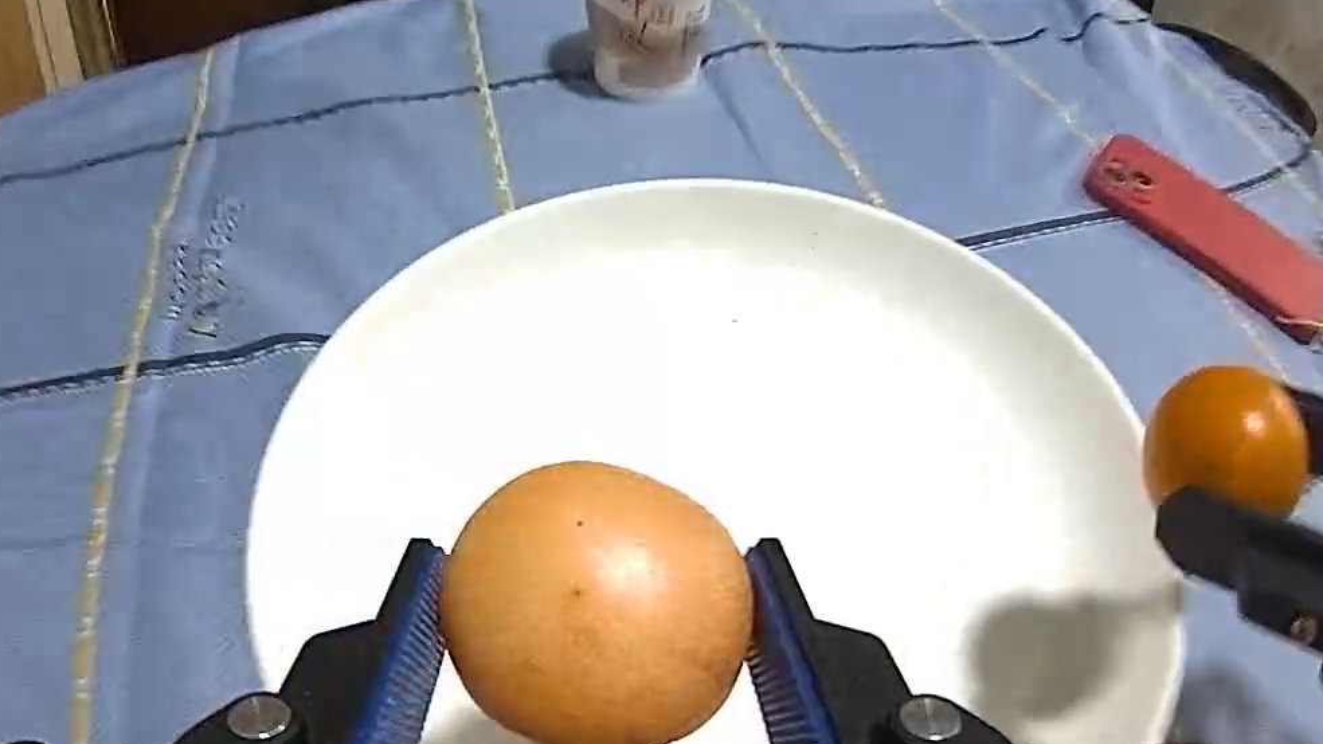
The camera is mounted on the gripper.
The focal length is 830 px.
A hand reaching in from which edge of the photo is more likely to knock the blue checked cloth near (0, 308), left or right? left
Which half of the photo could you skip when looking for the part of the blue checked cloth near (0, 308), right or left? right
